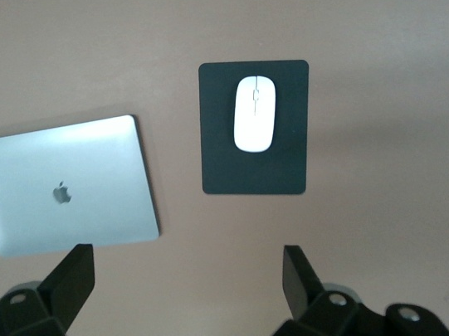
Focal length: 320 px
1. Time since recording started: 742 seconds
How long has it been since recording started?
It has been 742 seconds since recording started.
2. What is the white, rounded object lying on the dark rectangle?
It is a computer mouse.
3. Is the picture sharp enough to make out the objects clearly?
Yes, the objects are clear enough to make out, though the image is slightly soft.
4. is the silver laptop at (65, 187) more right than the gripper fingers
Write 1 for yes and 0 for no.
0
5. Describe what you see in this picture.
A closed silver laptop and a white mouse on a dark mouse pad lie on a plain beige surface, with two black gripper fingers at the bottom edge.
